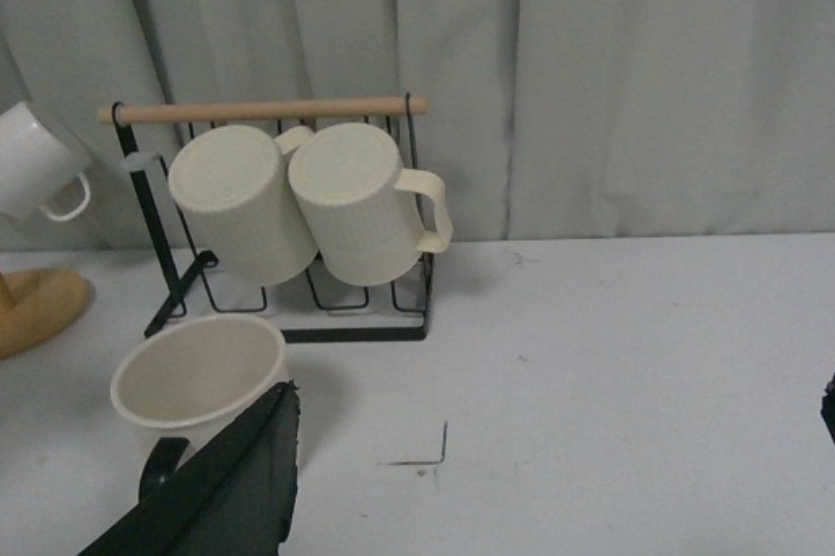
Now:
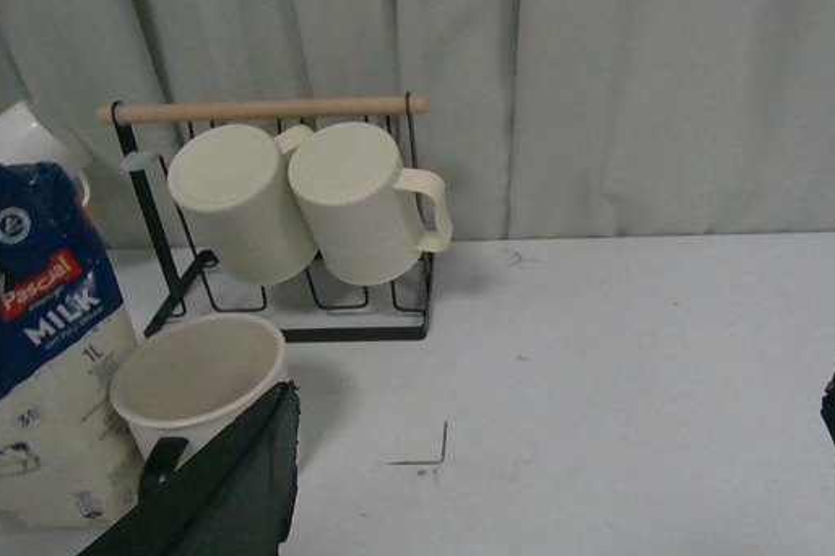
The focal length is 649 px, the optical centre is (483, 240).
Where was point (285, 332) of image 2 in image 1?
[285, 332]
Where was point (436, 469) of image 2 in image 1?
[436, 469]
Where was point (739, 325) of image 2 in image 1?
[740, 326]
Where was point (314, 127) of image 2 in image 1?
[314, 128]
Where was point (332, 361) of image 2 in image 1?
[332, 362]
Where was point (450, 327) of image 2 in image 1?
[450, 328]
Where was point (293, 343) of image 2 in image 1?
[293, 344]
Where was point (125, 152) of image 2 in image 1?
[126, 152]
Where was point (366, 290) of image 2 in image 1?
[366, 290]
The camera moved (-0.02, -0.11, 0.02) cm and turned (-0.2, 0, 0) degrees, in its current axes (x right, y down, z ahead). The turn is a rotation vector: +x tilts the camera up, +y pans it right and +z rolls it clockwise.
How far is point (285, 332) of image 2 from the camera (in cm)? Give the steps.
Same point in image 1: (285, 332)
Lens distortion: small
Corrected for the turn = (285, 332) rotated by (0.2, 0, 0) degrees = (285, 330)
Disparity in y = 330 − 332 = -2 px, too small to triangulate
Depth ≈ 51.6 cm
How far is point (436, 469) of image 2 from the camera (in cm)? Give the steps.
Same point in image 1: (436, 469)
Lens distortion: small
Corrected for the turn = (436, 469) rotated by (0.2, 0, 0) degrees = (436, 466)
Disparity in y = 466 − 469 = -3 px, too small to triangulate
Depth ≈ 40.7 cm
